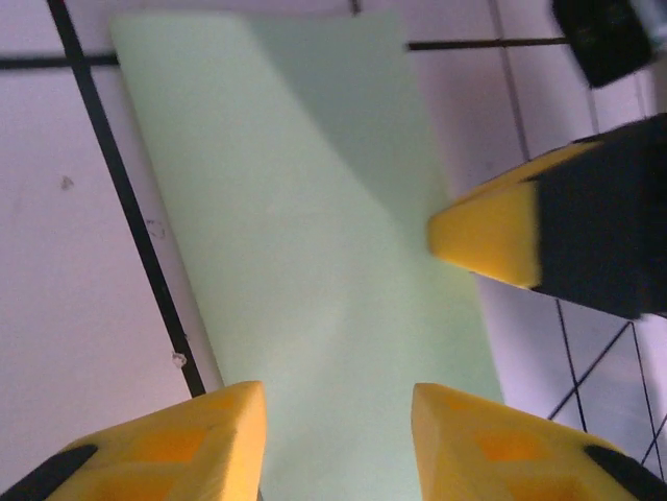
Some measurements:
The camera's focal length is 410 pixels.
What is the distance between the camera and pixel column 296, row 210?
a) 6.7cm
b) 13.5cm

b) 13.5cm

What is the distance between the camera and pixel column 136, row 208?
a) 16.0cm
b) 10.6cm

b) 10.6cm

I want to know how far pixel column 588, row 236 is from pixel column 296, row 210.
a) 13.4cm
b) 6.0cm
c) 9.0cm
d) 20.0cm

c) 9.0cm

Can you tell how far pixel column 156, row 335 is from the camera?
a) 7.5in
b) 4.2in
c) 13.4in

b) 4.2in

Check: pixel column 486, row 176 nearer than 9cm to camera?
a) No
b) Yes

a) No

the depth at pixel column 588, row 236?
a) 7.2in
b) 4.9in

b) 4.9in

